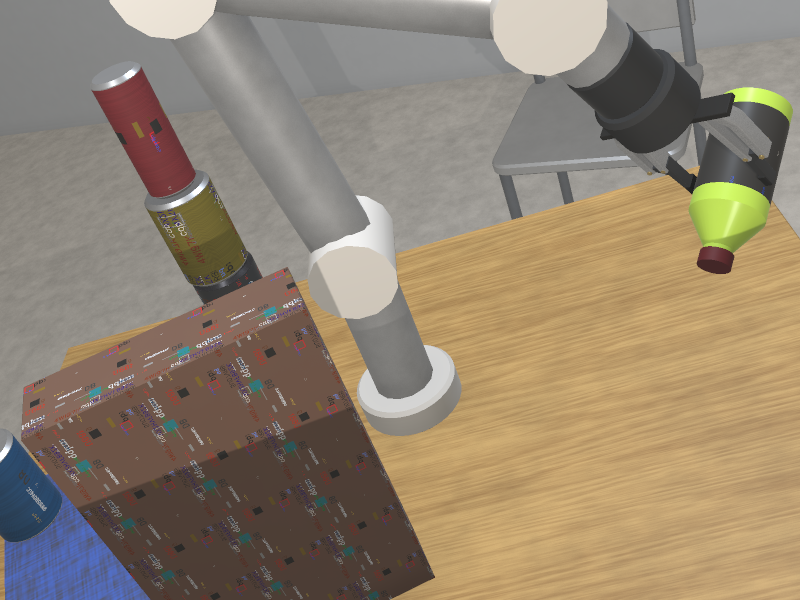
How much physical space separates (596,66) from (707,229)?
0.685 ft

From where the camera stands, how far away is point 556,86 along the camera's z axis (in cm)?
234.2

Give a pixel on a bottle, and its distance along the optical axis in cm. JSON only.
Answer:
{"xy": [735, 184], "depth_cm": 80.5}

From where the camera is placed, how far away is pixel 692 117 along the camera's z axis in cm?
73.9

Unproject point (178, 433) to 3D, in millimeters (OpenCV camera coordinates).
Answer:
(-154, 93, 636)

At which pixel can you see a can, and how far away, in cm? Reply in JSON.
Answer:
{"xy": [199, 232], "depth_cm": 96.3}

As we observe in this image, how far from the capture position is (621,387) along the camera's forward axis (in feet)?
2.965

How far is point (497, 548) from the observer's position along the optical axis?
80.2 cm

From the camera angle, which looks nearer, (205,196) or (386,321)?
(386,321)

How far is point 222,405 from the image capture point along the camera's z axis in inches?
25.02

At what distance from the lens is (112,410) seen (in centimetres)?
61.0

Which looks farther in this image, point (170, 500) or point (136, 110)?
point (136, 110)

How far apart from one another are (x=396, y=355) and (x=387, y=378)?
0.032 metres

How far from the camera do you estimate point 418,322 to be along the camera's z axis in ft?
3.554

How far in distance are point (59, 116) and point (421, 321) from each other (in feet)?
13.226

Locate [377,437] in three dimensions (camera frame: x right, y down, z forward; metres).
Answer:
(-0.023, 0.143, 0.955)

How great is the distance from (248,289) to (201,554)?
21.1 cm

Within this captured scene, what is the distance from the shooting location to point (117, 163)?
4.067 metres

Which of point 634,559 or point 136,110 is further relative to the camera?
point 136,110
